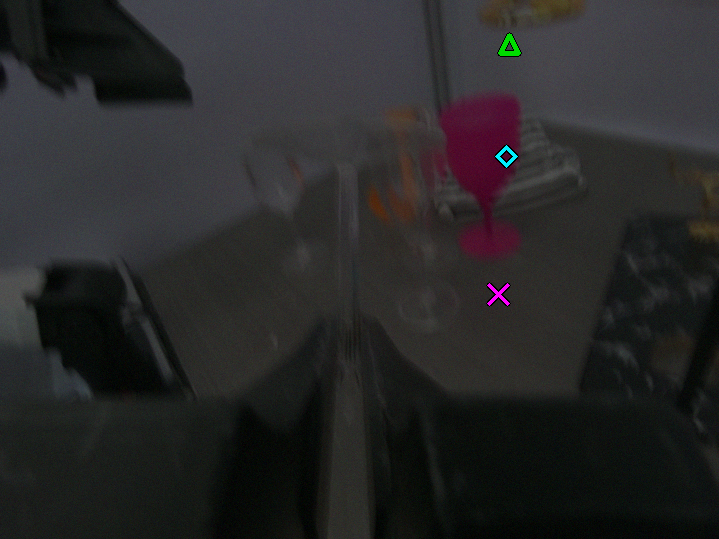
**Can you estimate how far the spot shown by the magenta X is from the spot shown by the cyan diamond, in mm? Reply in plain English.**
As the crow flies, the spot shown by the cyan diamond to the spot shown by the magenta X is 144mm.

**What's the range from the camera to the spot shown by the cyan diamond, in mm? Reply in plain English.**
The spot shown by the cyan diamond is at a depth of 449mm.

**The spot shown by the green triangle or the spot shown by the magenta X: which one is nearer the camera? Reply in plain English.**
Out of the spot shown by the green triangle and the spot shown by the magenta X, closest to the camera is the spot shown by the magenta X.

